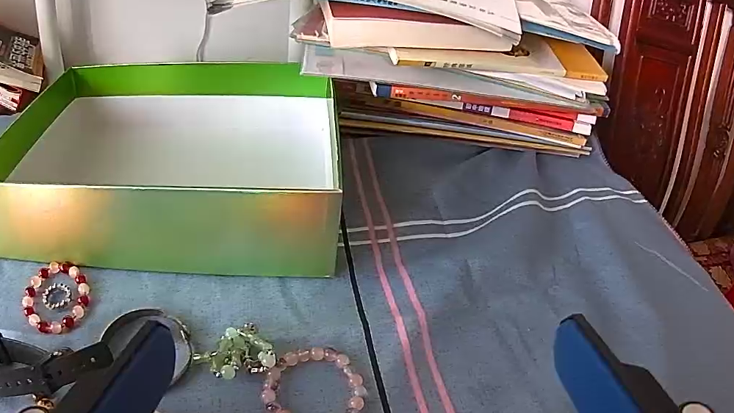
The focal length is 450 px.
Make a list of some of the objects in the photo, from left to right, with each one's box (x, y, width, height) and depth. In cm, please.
1. pink bead bracelet: [21, 262, 69, 72], 24.8 cm
2. book: [301, 44, 307, 71], 39.9 cm
3. book: [370, 81, 235, 44], 39.8 cm
4. book: [387, 35, 178, 41], 41.4 cm
5. book: [541, 38, 67, 45], 42.6 cm

